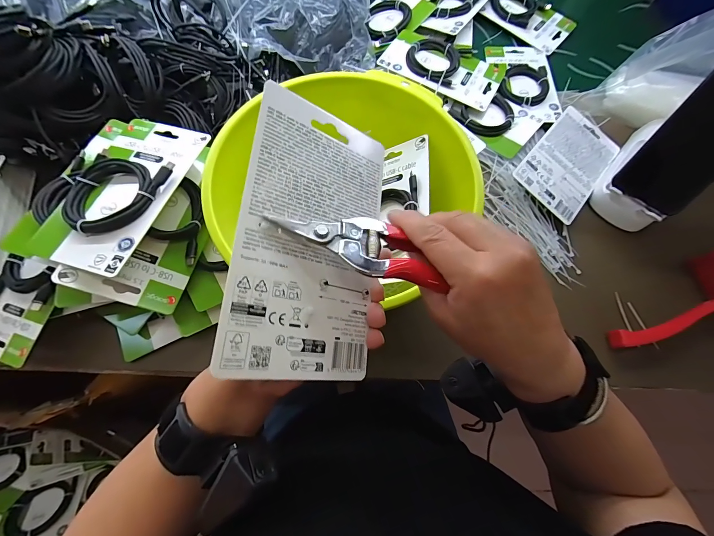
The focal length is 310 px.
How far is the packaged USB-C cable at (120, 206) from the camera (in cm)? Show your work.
Endpoints: (161, 123), (65, 265)
Physical span ≈ 17.2 cm
Apparent span = √((161 - 65)² + (265 - 123)²) = 171 px
Distance from the camera = focal length · physical span / apparent span = 310 · 17.2 / 171 = 31.2 cm
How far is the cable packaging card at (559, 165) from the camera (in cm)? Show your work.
Endpoints: (599, 128), (538, 200)
Physical span ≈ 13.3 cm
Apparent span = √((599 - 538)² + (200 - 128)²) = 94 px
Distance from the camera = focal length · physical span / apparent span = 310 · 13.3 / 94 = 43.9 cm
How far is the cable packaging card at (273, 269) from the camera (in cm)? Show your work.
Endpoints: (287, 88), (232, 380)
Physical span ≈ 19.2 cm
Apparent span = √((287 - 232)² + (380 - 88)²) = 297 px
Distance from the camera = focal length · physical span / apparent span = 310 · 19.2 / 297 = 20.0 cm
